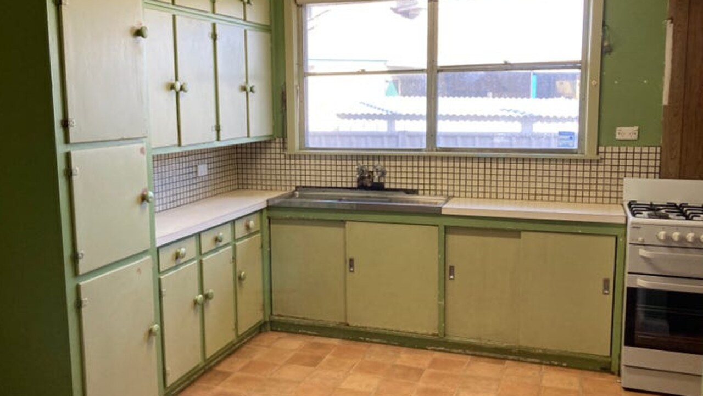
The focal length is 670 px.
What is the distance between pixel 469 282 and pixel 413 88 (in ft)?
4.46

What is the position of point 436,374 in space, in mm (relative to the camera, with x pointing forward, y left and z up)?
(3857, -486, -1011)

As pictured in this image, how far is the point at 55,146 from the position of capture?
102 inches

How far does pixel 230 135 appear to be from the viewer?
4215 millimetres

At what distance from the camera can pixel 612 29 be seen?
3971 mm

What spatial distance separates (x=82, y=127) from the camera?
8.87 ft

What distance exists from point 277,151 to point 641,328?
263 cm

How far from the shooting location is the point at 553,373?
12.7ft

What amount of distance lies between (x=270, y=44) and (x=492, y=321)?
2.37 metres

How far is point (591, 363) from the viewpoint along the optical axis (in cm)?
388

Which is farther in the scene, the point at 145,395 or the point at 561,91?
the point at 561,91

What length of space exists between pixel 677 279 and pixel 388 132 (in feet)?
6.70

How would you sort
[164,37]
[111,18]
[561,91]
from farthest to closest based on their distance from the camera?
[561,91] → [164,37] → [111,18]

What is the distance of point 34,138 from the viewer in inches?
103

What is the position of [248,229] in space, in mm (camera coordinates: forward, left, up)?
(4223, 646, -200)

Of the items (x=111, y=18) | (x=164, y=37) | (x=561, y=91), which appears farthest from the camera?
(x=561, y=91)

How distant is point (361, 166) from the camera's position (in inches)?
181

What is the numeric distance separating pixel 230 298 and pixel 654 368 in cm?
239

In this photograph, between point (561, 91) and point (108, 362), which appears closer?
point (108, 362)

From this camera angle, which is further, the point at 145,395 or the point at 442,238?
the point at 442,238

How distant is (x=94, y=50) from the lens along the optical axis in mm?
2752

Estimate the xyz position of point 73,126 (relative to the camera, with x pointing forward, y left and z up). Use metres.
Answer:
(2.66, 1.10, 0.28)

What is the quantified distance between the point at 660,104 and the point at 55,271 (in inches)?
132
